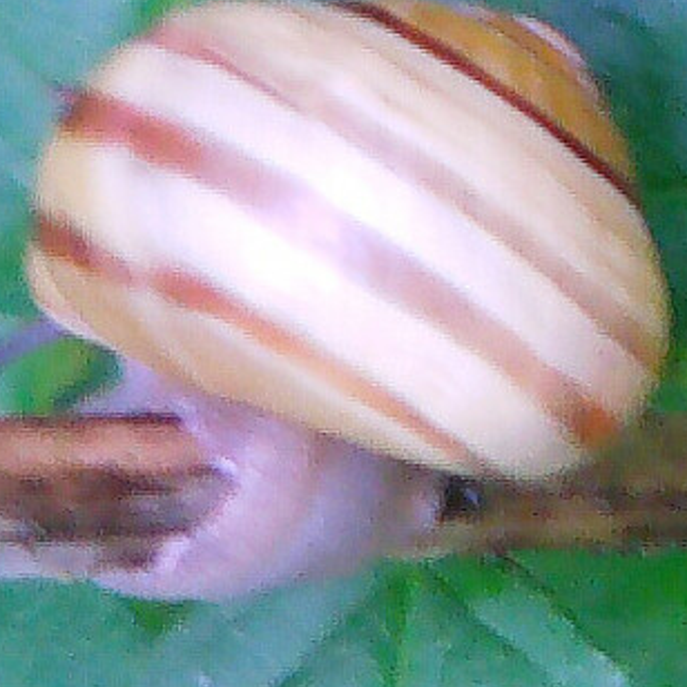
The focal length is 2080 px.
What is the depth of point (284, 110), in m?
0.065
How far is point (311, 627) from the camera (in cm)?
7.4
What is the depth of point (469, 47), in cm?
6.7
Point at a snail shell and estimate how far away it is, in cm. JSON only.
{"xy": [362, 228], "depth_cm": 6.4}
